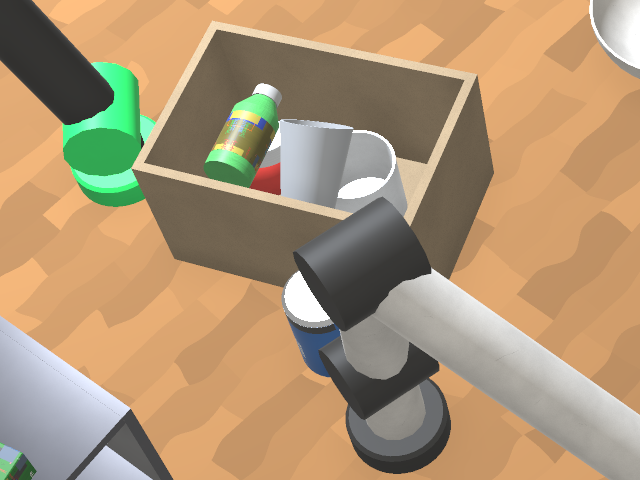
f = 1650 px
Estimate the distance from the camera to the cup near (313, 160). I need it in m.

1.64

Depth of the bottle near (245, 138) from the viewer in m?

1.69

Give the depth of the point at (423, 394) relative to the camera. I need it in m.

1.61

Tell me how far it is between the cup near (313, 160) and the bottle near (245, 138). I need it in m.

0.09

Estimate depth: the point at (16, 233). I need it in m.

1.86

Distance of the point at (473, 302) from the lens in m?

1.34

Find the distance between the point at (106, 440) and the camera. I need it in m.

1.36

